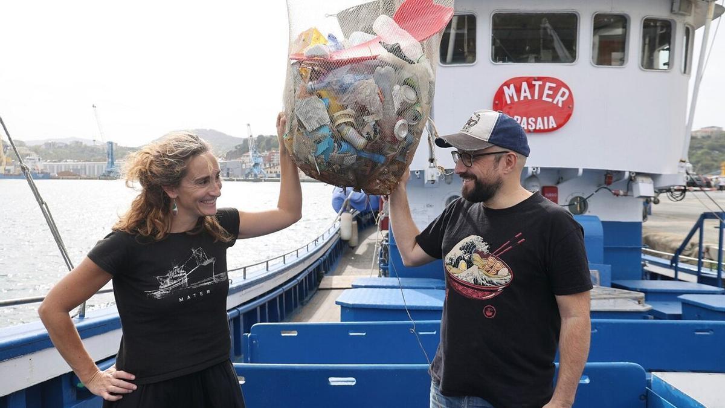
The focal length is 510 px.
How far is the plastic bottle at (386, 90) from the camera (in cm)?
205.3
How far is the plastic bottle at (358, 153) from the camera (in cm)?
211.1
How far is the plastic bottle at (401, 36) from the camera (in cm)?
215.6
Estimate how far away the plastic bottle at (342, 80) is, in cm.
202.7
